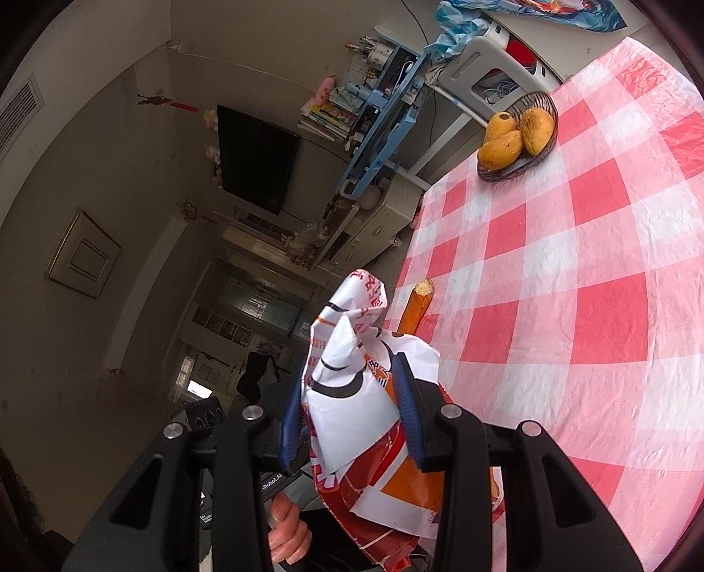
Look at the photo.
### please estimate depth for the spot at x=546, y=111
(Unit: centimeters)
Approx. 18.1 centimeters.

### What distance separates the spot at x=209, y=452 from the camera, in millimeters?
Approx. 61 millimeters.

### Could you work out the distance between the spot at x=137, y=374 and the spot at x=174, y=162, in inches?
Approx. 116.0 inches.

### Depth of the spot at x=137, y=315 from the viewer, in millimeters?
Approx. 2613 millimeters.

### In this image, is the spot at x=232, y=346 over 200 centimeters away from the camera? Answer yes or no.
Yes.

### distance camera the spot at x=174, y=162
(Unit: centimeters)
Approx. 218.7 centimeters.

